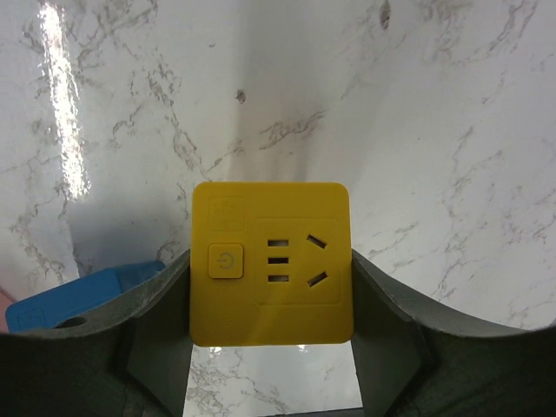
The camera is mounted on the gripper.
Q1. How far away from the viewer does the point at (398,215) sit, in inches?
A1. 9.2in.

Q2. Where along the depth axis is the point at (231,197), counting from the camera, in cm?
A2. 12.4cm.

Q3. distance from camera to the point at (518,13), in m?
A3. 0.175m.

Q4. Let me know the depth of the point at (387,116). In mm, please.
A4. 193mm.

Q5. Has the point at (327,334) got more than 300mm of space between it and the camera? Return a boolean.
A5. False

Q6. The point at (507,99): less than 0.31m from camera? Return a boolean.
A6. True

